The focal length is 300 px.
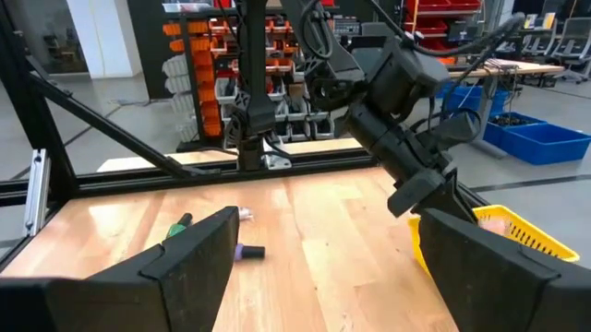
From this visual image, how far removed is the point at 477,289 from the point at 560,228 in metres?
2.311

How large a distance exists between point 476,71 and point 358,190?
226.6 centimetres

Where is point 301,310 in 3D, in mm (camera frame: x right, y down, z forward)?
(5, 166, 343)

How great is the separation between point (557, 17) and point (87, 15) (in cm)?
730.2

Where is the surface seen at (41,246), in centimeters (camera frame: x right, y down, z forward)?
(-39.1, 12.2, 44.9)

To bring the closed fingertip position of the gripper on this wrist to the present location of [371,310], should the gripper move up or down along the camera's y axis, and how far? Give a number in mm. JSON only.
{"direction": "down", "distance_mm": 147}

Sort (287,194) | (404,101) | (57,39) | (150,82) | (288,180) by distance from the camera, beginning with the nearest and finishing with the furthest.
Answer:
(404,101) → (287,194) → (288,180) → (150,82) → (57,39)

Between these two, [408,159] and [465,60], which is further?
[465,60]

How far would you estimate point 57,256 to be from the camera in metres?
0.428

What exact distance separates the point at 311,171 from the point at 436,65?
1.180ft

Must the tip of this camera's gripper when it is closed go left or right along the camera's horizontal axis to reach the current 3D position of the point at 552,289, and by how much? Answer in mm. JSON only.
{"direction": "right", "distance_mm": 37}

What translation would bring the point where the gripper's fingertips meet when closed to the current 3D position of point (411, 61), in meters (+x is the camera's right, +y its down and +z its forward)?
(0.109, -0.129, 0.200)

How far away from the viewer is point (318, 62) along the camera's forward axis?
15.06 inches

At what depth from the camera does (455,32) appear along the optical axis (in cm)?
394.5

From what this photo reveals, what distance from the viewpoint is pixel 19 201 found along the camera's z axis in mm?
553

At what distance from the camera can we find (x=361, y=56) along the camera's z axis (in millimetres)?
2099

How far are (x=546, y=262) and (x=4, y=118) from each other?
5.035 meters

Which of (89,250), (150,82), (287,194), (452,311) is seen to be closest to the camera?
(452,311)

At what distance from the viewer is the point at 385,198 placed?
54.9 cm

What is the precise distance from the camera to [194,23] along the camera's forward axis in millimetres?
2204

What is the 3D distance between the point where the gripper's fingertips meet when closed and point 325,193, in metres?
0.466

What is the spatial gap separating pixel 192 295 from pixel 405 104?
12.73 inches

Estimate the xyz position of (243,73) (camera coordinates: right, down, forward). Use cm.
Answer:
(-9.6, -16.8, 53.0)

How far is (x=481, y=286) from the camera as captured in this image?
0.239 feet

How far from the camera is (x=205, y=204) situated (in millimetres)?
545

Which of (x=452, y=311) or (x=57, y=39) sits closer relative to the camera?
(x=452, y=311)

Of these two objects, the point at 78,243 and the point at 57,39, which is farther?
the point at 57,39
